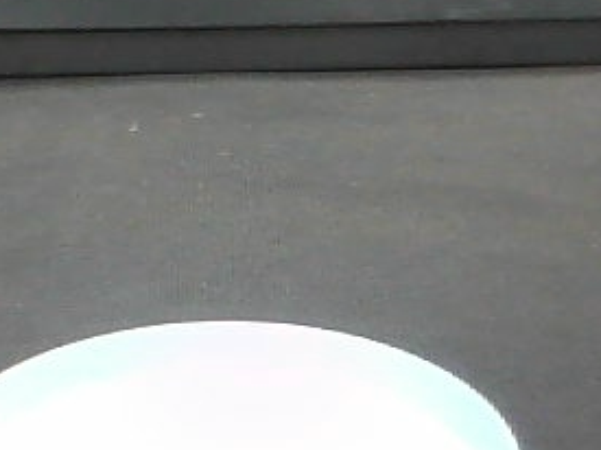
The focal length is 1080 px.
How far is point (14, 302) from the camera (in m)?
0.506
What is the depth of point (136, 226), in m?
0.606
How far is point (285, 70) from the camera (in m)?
1.000
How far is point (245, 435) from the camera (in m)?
0.372
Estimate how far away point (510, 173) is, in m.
0.683
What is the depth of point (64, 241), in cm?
58.3
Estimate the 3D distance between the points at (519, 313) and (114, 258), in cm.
20.5
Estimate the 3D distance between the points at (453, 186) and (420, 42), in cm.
38.7
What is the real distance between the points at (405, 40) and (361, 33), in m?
0.043
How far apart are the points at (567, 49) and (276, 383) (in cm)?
72.8
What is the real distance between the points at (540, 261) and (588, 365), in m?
0.126
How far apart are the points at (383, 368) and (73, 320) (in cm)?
15.6
